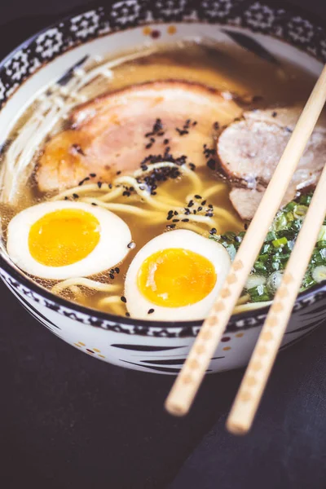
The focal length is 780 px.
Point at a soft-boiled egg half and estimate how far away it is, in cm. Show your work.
Position in the image: (67, 240)
Edges: (8, 240), (130, 239)
Apparent size = √((130 − 8)² + (240 − 239)²) = 122 px
Actual size ≈ 5.5 cm
Depth = focal length × actual size ÷ apparent size = 780 × 5.5 ÷ 122 = 35.2 cm
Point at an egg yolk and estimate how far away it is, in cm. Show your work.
Position in the image: (176, 277)
Edges: (137, 279), (215, 275)
Apparent size = √((215 − 137)² + (279 − 275)²) = 78 px
Actual size ≈ 3.3 cm
Depth = focal length × actual size ÷ apparent size = 780 × 3.3 ÷ 78 = 33.0 cm
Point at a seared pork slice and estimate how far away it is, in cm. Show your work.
Position in the image: (134, 132)
Edges: (38, 163), (232, 101)
Apparent size = √((232 − 38)² + (163 − 101)²) = 204 px
Actual size ≈ 10.7 cm
Depth = focal length × actual size ÷ apparent size = 780 × 10.7 ÷ 204 = 40.9 cm
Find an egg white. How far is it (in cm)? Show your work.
Position in the image: (80, 268)
Edges: (6, 242), (129, 242)
Apparent size = 129 − 6 = 123 px
Actual size ≈ 5.5 cm
Depth = focal length × actual size ÷ apparent size = 780 × 5.5 ÷ 123 = 34.9 cm
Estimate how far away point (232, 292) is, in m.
0.282
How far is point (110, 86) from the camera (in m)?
0.437
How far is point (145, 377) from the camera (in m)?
0.338
